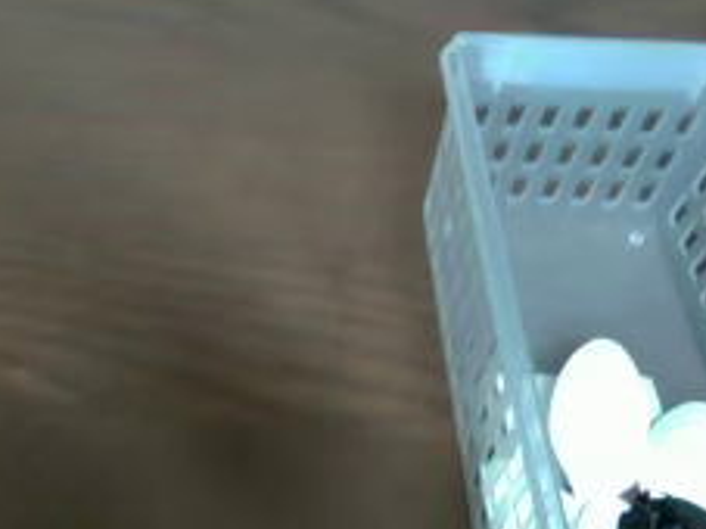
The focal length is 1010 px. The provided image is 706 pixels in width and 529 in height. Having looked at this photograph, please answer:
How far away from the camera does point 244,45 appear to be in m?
0.500

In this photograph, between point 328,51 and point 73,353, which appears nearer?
point 73,353

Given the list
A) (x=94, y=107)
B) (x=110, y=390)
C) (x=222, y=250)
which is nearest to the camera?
(x=110, y=390)

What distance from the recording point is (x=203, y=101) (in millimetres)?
472

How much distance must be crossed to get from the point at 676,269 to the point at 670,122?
6.5 centimetres

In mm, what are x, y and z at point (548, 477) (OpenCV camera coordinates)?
(49, 56, 291)

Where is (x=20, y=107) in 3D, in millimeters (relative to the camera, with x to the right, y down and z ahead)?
(-155, -73, 450)

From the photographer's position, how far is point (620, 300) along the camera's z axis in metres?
0.446

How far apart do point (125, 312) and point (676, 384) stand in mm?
214

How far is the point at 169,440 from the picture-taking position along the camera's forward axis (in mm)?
369

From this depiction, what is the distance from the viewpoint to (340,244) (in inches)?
17.21

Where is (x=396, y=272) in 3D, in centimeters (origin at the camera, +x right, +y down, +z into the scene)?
(1.5, 0.3, 43.4)

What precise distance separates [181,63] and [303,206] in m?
0.103

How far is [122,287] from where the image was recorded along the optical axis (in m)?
0.403

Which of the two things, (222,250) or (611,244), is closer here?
(222,250)

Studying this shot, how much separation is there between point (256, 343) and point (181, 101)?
135mm

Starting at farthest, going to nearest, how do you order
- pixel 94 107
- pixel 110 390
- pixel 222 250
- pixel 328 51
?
pixel 328 51 > pixel 94 107 > pixel 222 250 > pixel 110 390

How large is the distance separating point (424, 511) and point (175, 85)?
227 millimetres

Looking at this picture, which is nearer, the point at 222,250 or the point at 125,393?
the point at 125,393

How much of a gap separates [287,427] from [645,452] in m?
0.126

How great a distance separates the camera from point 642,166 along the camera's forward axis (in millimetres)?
449

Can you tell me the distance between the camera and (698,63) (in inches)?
16.03

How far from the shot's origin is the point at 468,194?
35.5cm
